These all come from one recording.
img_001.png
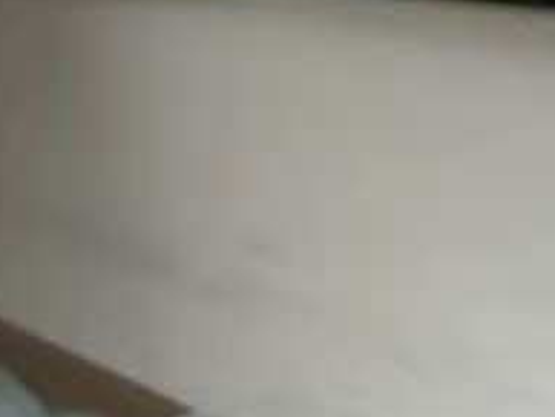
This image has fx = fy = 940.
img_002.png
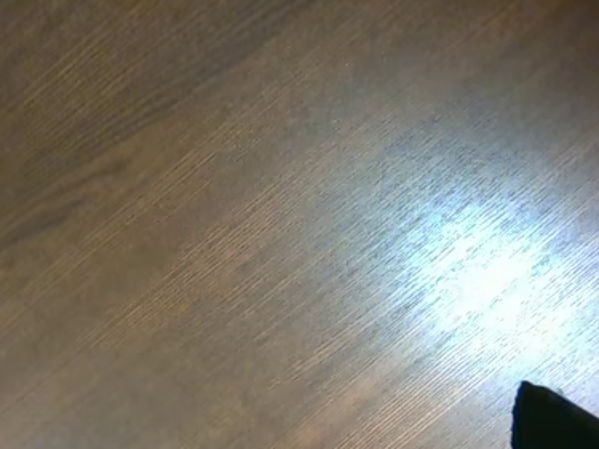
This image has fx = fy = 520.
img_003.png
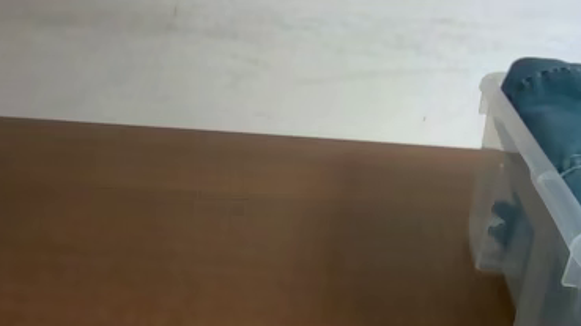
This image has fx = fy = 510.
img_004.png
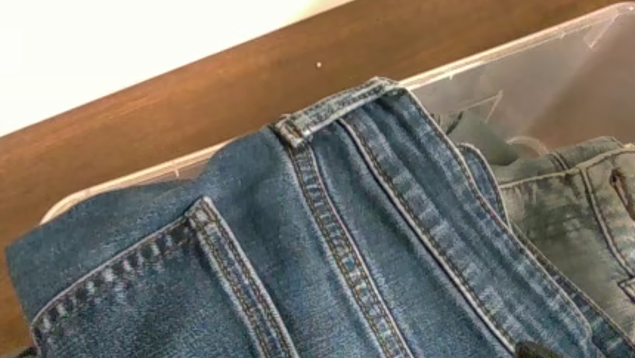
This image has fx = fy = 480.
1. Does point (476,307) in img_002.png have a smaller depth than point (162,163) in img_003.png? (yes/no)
Yes.
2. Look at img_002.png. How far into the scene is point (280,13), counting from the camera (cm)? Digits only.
32.1
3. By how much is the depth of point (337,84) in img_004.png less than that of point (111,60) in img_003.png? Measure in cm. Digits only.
17.0
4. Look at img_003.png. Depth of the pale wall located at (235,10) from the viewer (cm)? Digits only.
57.9
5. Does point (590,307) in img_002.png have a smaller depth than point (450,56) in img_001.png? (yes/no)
Yes.
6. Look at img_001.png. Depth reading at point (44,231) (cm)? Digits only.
100.1
